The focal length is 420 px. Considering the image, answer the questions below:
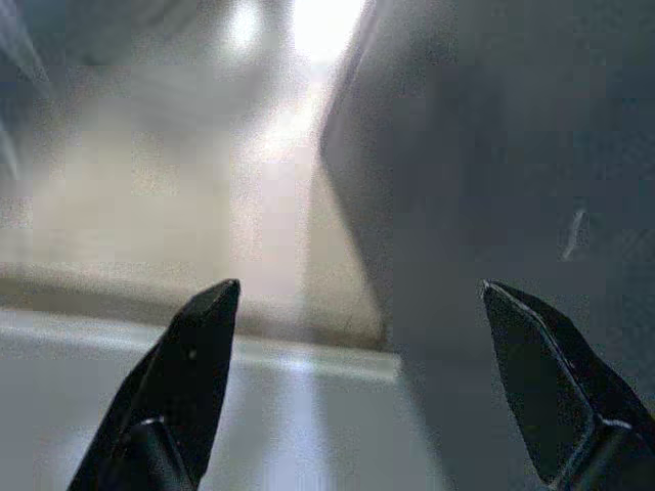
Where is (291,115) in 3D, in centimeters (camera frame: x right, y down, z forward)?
(-5.4, -19.1, 62.9)

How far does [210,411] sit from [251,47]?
57.1 centimetres

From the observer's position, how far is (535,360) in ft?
0.28

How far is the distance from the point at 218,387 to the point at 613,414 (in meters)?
0.08

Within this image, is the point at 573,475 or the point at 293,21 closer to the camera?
the point at 573,475

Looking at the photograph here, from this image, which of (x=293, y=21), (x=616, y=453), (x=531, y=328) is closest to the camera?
(x=616, y=453)

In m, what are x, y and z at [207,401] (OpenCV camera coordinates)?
(-0.025, 0.034, 0.086)

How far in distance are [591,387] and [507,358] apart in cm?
2.9

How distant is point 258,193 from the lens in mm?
695

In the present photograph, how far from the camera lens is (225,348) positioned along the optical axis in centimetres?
10.1

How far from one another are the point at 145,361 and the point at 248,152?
1.983ft

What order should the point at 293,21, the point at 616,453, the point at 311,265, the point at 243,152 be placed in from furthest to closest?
the point at 311,265 → the point at 243,152 → the point at 293,21 → the point at 616,453

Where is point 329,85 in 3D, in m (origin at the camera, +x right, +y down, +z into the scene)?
(0.003, -0.229, 0.611)

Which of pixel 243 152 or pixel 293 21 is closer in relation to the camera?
pixel 293 21

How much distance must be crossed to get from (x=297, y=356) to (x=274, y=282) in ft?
0.48

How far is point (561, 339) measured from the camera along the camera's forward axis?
0.08 metres

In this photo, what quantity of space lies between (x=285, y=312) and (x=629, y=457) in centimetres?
78.9

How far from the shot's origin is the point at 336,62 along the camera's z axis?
59.6 cm

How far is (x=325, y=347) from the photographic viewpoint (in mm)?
812

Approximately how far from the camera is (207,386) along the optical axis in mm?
86

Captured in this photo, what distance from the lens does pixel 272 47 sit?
22.43 inches

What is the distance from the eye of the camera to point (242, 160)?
25.90 inches
